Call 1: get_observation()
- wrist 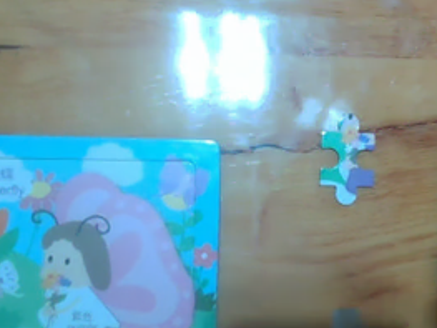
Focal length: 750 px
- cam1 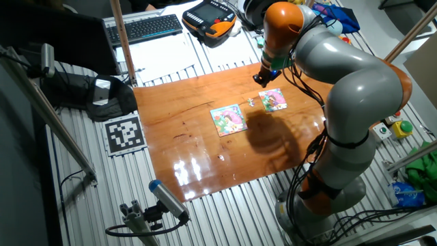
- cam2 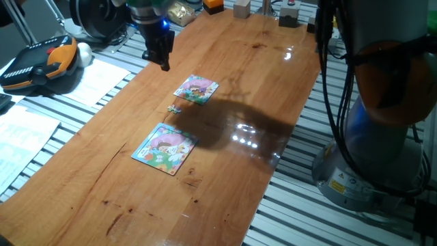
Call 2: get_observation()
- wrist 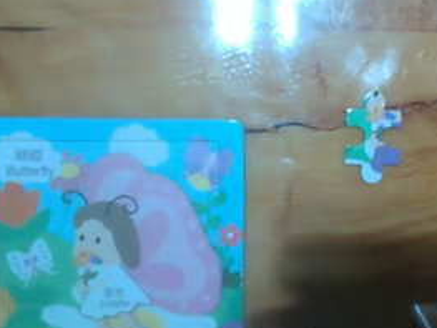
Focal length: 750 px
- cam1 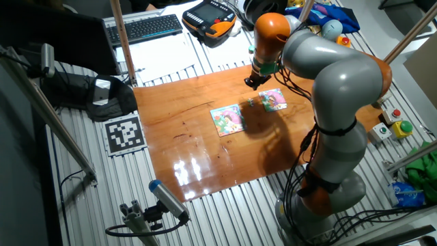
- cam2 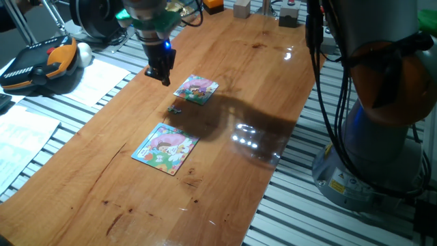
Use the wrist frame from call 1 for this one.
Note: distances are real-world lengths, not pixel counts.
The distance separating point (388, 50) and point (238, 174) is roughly 4.4 inches.
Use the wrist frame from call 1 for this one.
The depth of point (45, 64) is 16.8 inches.
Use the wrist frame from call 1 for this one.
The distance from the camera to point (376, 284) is 16.6 inches.
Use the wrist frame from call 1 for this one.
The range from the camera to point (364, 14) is 16.7 inches.
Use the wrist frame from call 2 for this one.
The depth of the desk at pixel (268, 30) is 16.3 inches.
